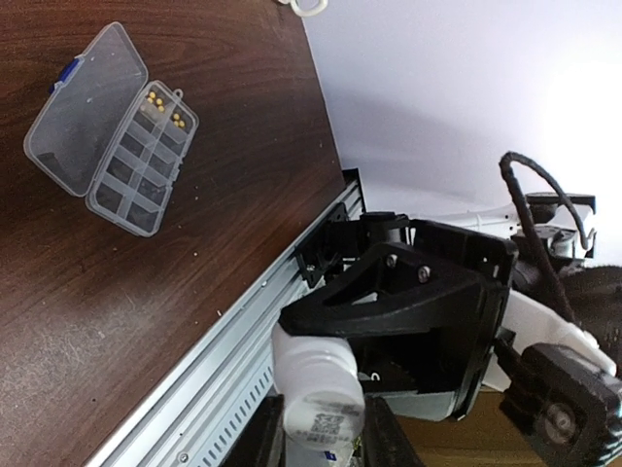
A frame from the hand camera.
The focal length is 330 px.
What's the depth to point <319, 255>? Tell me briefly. Estimated at 51.7 centimeters.
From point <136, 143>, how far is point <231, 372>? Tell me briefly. Best guess: 25.2 centimeters.
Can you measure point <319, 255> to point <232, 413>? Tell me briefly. Just about 27.4 centimeters.
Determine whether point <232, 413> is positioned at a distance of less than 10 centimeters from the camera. no
